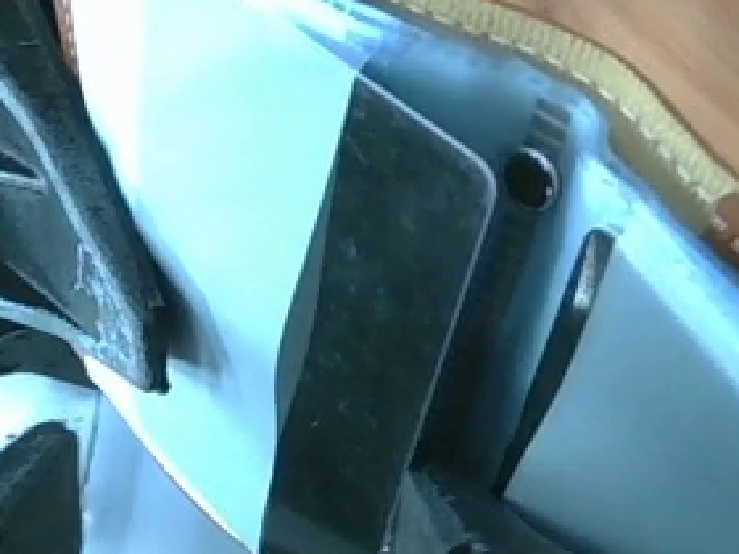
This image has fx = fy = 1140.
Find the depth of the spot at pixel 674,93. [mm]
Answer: 266 mm
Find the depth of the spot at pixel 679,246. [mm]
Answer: 97 mm
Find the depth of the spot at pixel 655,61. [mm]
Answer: 273 mm
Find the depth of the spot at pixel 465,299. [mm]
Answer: 116 mm
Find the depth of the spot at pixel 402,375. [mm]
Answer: 127 mm
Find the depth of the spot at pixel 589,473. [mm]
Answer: 110 mm
